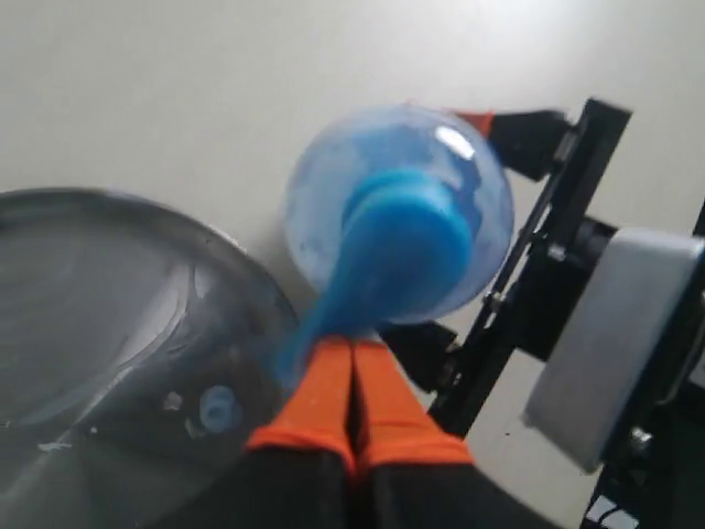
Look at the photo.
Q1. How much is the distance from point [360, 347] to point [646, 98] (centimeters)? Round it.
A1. 49 cm

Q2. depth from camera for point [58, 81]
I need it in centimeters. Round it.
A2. 32 cm

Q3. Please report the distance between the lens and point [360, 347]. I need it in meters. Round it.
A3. 0.11 m

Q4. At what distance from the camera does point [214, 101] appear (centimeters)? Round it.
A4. 35 cm

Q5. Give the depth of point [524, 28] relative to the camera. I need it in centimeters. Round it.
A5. 46 cm

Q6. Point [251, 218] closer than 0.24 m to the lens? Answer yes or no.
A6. no

